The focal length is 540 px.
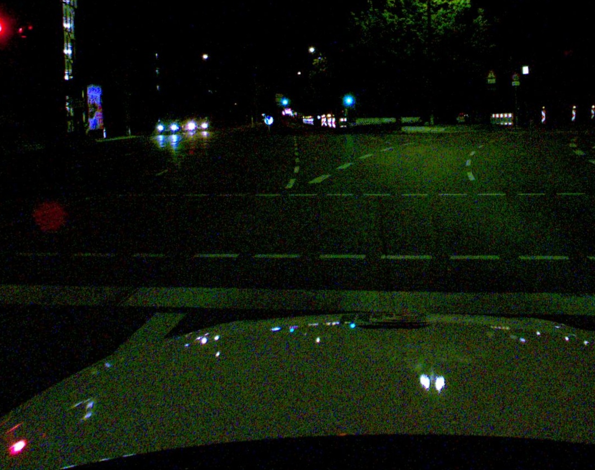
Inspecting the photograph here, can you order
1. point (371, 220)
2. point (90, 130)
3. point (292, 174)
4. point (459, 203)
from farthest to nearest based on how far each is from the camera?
point (90, 130), point (292, 174), point (459, 203), point (371, 220)

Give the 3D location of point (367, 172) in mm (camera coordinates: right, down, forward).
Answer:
(1754, -1477, 13292)

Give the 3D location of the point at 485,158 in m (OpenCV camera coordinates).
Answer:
(5.57, -2.12, 15.29)

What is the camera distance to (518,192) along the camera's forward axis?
9354mm

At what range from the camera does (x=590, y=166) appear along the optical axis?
1231cm

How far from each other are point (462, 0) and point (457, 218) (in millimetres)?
36518

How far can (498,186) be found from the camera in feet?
33.0

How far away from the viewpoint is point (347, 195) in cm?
986

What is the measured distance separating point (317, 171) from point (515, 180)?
5.14m

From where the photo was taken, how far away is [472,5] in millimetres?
41484

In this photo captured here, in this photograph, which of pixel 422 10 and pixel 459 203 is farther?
pixel 422 10

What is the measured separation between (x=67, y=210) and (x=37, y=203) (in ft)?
2.75

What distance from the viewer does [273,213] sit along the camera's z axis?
27.9ft

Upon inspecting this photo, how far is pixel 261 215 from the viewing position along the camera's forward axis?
8.37m

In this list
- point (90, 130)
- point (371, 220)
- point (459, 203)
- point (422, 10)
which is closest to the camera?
point (371, 220)

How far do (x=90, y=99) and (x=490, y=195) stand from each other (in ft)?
129

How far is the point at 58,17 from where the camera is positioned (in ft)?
222

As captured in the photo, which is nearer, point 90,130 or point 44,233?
point 44,233

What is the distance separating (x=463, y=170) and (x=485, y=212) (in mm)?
5322

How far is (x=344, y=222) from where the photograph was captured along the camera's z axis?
7.73m

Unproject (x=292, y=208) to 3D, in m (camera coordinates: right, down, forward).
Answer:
(-0.05, -0.41, 8.79)

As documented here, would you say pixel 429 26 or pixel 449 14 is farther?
pixel 449 14

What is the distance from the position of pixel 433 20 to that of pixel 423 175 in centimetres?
3165
